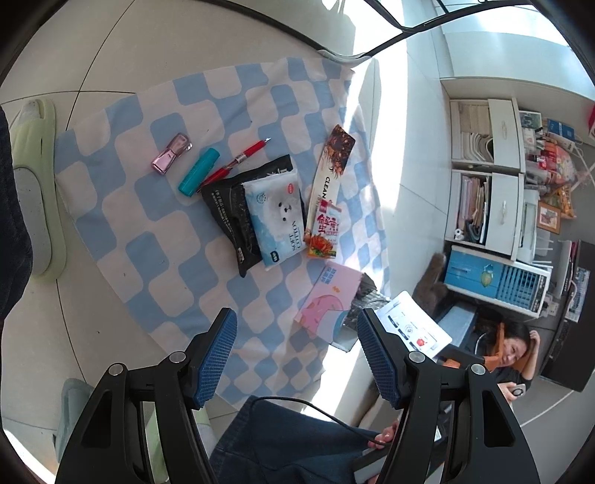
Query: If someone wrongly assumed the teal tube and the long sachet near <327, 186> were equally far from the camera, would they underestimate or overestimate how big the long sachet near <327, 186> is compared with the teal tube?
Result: Underestimate.
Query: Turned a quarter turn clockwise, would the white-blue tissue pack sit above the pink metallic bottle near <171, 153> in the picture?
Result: No.
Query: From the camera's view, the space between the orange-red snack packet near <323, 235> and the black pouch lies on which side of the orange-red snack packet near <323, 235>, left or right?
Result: Left.
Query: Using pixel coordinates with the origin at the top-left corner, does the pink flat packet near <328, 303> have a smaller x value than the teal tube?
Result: No.
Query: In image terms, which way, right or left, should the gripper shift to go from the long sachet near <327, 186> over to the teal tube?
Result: Left.
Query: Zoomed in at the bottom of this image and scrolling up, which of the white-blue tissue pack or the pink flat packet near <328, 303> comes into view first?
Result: The pink flat packet.
